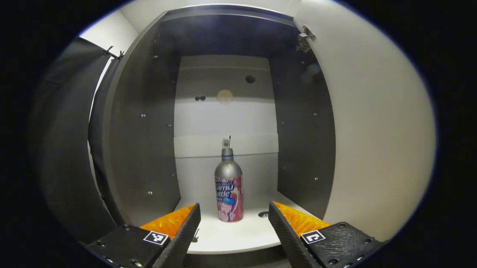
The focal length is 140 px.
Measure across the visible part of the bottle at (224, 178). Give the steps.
Actual span ≈ 5.4 cm
Edges: (215, 179), (241, 178)
Apparent span = √((241 - 215)² + (179 - 178)²) = 26 px
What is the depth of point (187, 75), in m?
0.408
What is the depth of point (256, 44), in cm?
34.0
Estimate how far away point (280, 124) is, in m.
0.413
